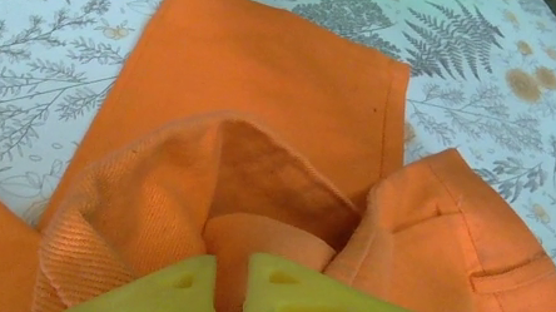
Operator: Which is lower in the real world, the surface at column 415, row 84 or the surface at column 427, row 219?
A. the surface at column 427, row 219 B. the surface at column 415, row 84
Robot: B
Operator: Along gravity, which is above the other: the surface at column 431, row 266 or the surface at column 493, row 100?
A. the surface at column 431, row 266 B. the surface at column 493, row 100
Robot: A
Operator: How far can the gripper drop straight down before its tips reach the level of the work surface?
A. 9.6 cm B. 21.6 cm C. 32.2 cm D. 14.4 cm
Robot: B
